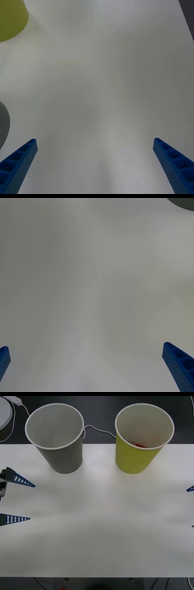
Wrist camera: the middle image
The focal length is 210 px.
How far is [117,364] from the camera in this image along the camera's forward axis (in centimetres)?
35.3

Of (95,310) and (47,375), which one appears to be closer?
(47,375)

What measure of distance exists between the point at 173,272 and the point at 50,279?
25.7cm

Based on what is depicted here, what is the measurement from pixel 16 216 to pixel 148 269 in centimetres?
32.0

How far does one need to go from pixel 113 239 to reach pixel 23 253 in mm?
198

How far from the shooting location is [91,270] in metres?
0.423

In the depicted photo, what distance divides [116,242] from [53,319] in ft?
0.727

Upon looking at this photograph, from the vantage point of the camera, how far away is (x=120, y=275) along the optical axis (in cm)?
42.8

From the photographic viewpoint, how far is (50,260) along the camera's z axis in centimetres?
41.9

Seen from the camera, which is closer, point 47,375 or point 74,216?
point 47,375

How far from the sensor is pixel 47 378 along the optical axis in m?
0.327

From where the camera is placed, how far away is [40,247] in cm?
42.9

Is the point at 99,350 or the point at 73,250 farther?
the point at 73,250

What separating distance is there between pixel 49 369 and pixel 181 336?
0.240 m

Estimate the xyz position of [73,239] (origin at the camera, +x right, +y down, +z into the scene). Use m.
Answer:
(-0.052, -0.122, 0.451)

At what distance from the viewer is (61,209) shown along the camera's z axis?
485 millimetres

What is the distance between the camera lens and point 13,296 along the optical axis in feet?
1.236

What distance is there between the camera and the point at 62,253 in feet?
1.417

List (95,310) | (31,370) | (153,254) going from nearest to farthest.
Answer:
(31,370)
(95,310)
(153,254)

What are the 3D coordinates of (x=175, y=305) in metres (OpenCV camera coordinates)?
(0.153, 0.019, 0.410)

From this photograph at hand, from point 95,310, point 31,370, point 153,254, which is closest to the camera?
point 31,370

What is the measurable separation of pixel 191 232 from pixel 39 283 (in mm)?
371

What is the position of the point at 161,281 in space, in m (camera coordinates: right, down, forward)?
(0.133, -0.027, 0.431)
